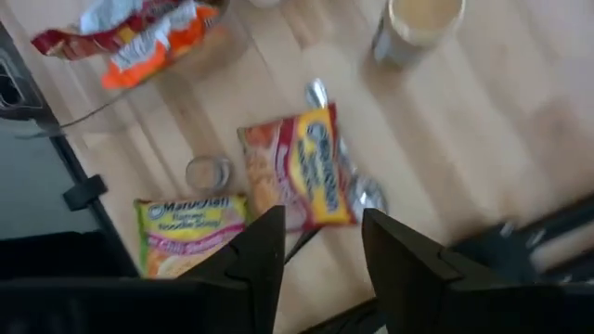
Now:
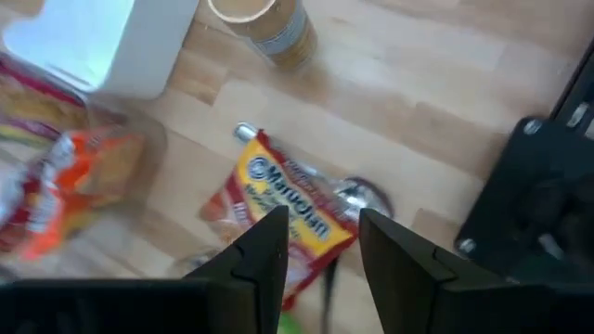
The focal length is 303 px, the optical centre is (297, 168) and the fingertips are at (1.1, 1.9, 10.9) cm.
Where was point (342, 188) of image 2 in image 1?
[363, 185]
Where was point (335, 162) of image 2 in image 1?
[366, 162]
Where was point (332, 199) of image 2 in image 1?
[350, 187]
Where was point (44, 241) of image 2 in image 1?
[120, 78]
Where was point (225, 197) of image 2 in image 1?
[275, 135]
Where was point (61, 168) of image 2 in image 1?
[174, 28]
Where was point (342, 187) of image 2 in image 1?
[364, 185]
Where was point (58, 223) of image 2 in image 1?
[143, 71]
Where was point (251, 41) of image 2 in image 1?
[388, 41]
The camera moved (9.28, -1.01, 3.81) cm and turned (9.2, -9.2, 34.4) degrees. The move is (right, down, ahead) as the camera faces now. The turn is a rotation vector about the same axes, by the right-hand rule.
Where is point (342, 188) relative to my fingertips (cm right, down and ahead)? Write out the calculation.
In image 1: (363, 185)
Lens distortion: small
Without the rotation = (363, 185) rotated by (-9.2, 9.2, -34.4) degrees = (427, 176)
Disparity in x = 427 - 342 = 85 px
Pixels from centre = 427 - 297 = 130 px
Depth = (focal length * move right - pixels from centre * move ahead) / disparity = (303 * 9.28 - 130 * 3.81) / 85 = (2811.84 - 495.3) / 85 = 2316.54 / 85 = 27.3 cm
Right of the camera = (x - centre x) * depth / focal length = (342 - 297) * 27.3 / 303 = 4.1 cm
Down from the camera = (y - centre y) * depth / focal length = (188 - 168) * 27.3 / 303 = 1.8 cm
Offset = (right, down, depth) - fingertips = (4.1, 1.8, 27.3) - (1.1, 1.9, 10.9) = (3.0, -0.1, 16.4) cm
Between the fingers? no
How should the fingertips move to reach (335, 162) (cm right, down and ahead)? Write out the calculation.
In image 1: (366, 162)
Lens distortion: small
Without the rotation = (366, 162) rotated by (-9.2, 9.2, -34.4) degrees = (415, 154)
Disparity in x = 415 - 335 = 80 px
Pixels from centre = 415 - 297 = 118 px
Depth = (focal length * move right - pixels from centre * move ahead) / disparity = (303 * 9.28 - 118 * 3.81) / 80 = (2811.84 - 449.58) / 80 = 2362.26 / 80 = 29.5 cm
Right of the camera = (x - centre x) * depth / focal length = (335 - 297) * 29.5 / 303 = 3.7 cm
Down from the camera = (y - centre y) * depth / focal length = (162 - 168) * 29.5 / 303 = -0.6 cm
Offset = (right, down, depth) - fingertips = (3.7, -0.6, 29.5) - (1.1, 1.9, 10.9) = (2.6, -2.5, 18.6) cm
Between the fingers? no
